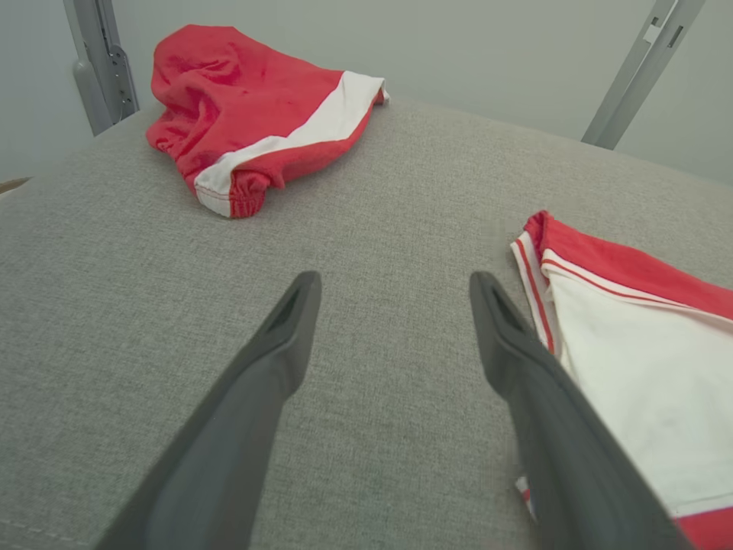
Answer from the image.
Quick one: depth of point (x=17, y=224)?
=> about 22.1 cm
Depth to point (x=298, y=529), please.
=> about 14.8 cm
is point (x=405, y=331) further away than 9 cm from cam
Return a boolean.
=> true
Point (x=88, y=97) is how far from the camera?
=> about 67.0 cm
